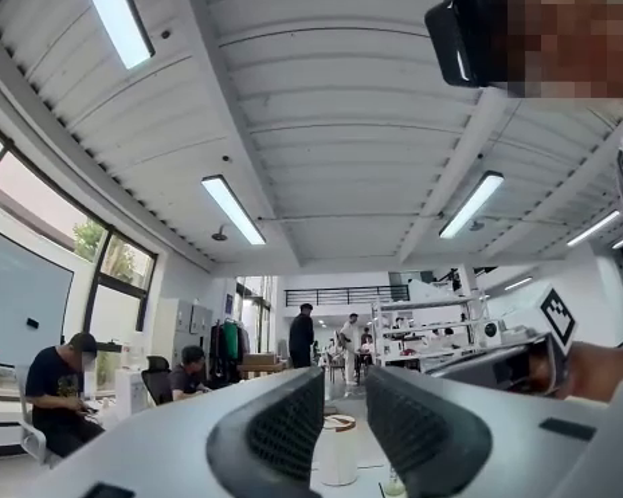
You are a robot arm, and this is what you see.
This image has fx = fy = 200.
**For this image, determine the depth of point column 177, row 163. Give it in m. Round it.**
around 1.9 m

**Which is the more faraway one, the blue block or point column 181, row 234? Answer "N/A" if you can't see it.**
N/A

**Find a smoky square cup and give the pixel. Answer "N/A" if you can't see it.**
N/A

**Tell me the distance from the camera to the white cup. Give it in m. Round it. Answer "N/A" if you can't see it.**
around 0.4 m

